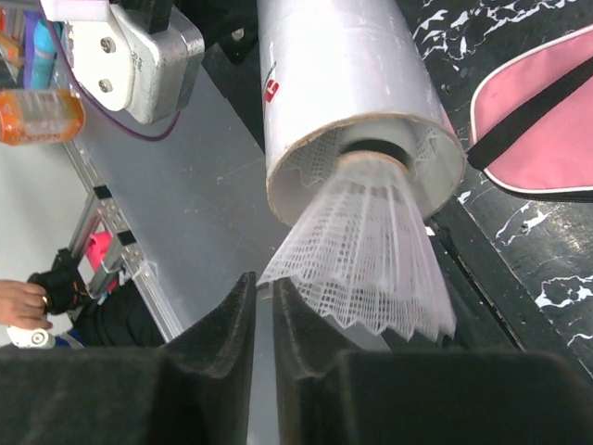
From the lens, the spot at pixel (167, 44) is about 0.139 metres away.
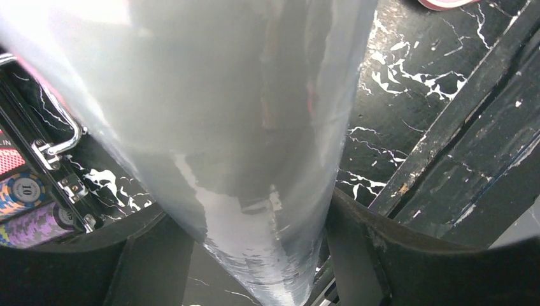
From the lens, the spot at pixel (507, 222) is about 0.317 metres away.
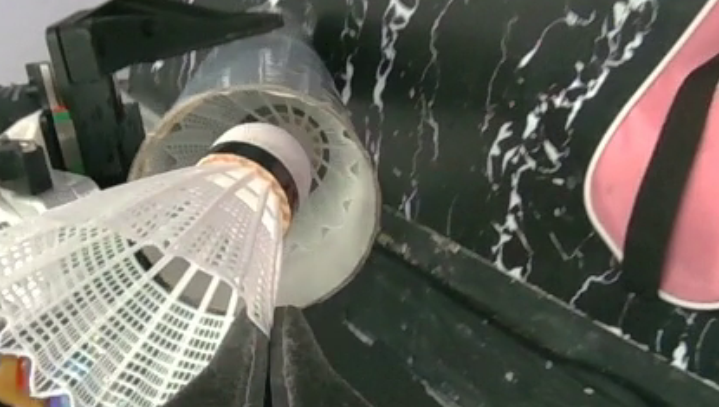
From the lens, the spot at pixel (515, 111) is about 0.441 metres away.
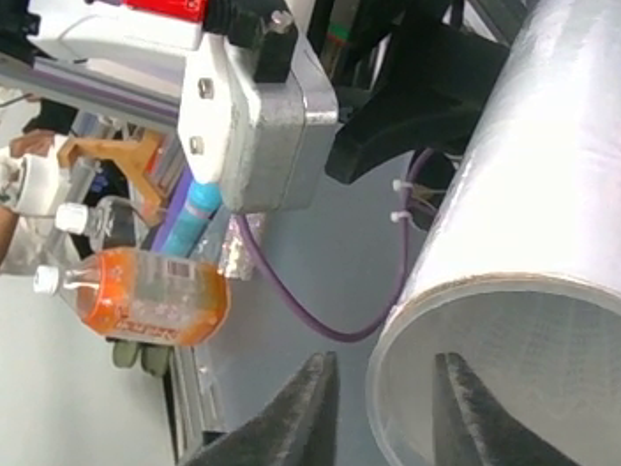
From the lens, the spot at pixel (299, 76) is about 0.197 metres away.
